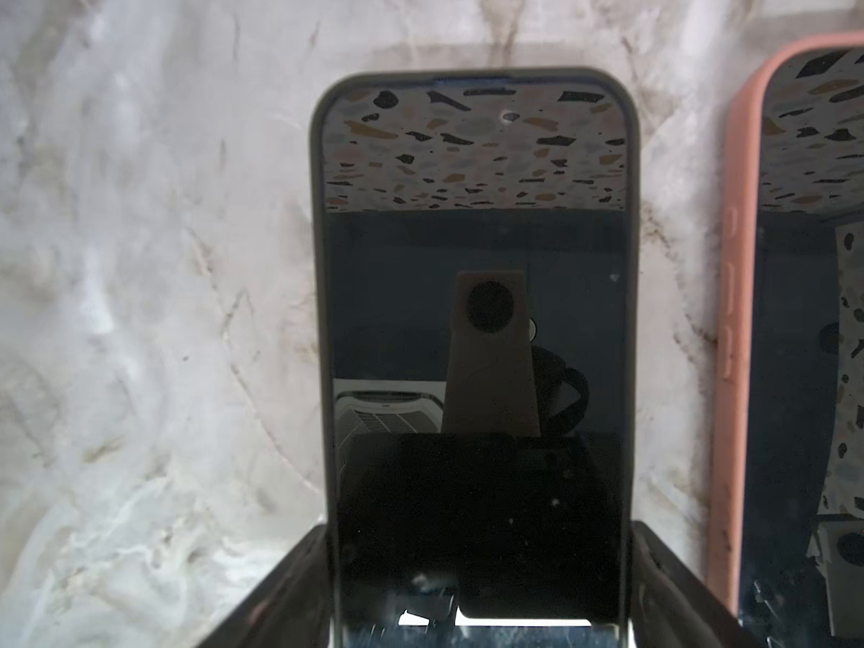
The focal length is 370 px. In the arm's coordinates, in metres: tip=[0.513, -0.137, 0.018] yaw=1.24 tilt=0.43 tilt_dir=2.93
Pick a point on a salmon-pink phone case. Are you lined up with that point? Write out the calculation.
Salmon-pink phone case: pixel (745, 113)
Going straight down, the gripper lands at: (481, 534)
Error right in the picture ≈ 0.059 m
Error up in the picture ≈ 0.096 m
Picture right, in the arm's axes = (cos(yaw), sin(yaw)) = (cos(1.24), sin(1.24)) = (0.325, 0.946)
Picture up, in the arm's axes = (-sin(yaw), cos(yaw)) = (-0.946, 0.325)
Move = error right * picture right + error up * picture up = 0.059 * (0.325, 0.946) + 0.096 * (-0.946, 0.325) = (-0.072, 0.087) m
Goal = tip + move = (0.513, -0.137) + (-0.072, 0.087) = (0.441, -0.050) m
Length of the move = sqrt((-0.072)^2 + 0.087^2) = 0.113 m
Lined up (within 0.02 m)? 0.113 >= 0.02, so no
